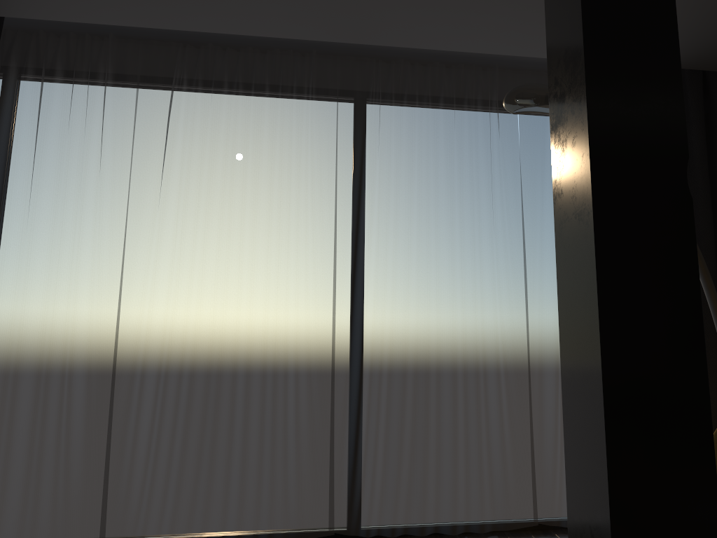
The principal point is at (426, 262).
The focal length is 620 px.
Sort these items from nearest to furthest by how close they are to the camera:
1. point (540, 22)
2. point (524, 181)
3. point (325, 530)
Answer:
point (540, 22) < point (325, 530) < point (524, 181)

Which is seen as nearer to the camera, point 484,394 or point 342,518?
point 342,518

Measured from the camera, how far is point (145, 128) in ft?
11.0

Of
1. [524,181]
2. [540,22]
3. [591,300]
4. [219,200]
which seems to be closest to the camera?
[591,300]

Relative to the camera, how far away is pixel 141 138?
11.0ft

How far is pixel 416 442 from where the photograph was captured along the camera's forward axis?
332cm

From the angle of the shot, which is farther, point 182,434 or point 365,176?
point 365,176

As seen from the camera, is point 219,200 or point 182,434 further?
point 219,200

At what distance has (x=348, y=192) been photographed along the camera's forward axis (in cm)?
348

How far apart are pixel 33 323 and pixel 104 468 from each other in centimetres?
81

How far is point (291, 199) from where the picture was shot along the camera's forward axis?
3446mm

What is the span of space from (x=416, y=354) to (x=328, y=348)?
486mm

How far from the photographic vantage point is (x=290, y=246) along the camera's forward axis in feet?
11.1

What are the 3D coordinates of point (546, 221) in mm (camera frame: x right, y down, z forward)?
(718, -246, 3678)

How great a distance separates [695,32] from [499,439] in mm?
2324

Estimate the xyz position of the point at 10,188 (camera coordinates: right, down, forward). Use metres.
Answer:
(-2.15, -0.38, 3.18)

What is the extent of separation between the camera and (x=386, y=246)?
346cm

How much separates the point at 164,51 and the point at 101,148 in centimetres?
66

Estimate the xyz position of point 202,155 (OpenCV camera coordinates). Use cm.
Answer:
(-124, -60, 343)

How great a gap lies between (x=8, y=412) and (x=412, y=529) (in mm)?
2073

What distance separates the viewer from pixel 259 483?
3.16 meters

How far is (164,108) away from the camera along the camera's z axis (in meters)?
3.42

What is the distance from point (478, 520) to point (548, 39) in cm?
316
